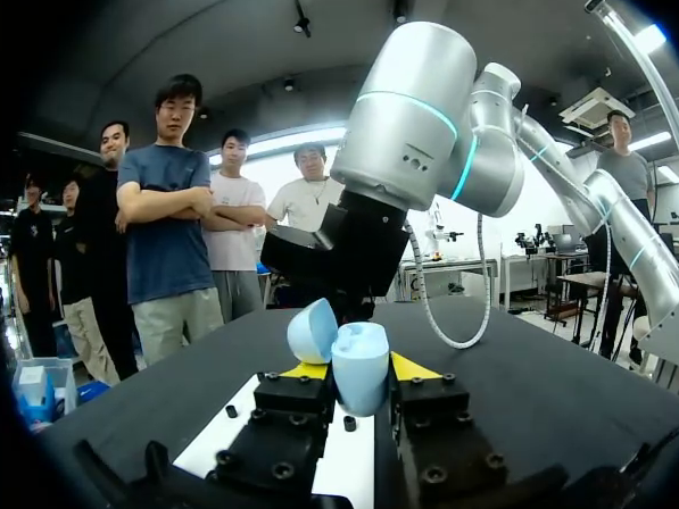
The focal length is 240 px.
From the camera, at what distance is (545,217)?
8.654 feet

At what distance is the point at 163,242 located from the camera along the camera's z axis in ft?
2.163

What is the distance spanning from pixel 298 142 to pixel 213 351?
3.211 meters

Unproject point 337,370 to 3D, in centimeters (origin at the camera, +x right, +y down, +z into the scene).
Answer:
(-0.2, 5.0, 9.5)

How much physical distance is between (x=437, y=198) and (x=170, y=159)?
9.299 ft

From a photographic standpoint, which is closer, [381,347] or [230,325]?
[381,347]

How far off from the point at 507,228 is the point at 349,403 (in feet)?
11.582

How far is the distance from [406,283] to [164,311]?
85.51 inches

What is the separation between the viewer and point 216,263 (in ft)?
3.904

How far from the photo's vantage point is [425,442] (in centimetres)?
5.0

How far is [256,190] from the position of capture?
4.355ft

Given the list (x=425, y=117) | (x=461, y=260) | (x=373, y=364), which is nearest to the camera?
(x=373, y=364)

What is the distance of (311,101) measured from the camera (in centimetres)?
294.9

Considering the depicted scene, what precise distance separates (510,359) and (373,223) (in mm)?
267

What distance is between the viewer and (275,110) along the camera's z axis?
9.905 feet

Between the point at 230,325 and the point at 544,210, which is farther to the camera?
the point at 544,210

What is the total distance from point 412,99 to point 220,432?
0.327 meters

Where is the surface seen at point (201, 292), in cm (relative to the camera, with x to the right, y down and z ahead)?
(-50.2, 13.1, 76.0)

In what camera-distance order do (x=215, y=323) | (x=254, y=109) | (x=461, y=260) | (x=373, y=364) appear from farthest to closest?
(x=254, y=109), (x=461, y=260), (x=215, y=323), (x=373, y=364)

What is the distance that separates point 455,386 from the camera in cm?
7.0

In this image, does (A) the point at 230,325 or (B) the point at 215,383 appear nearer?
(B) the point at 215,383

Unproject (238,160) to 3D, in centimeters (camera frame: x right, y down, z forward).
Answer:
(-57.3, -52.1, 118.5)

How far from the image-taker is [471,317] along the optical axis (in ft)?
1.465
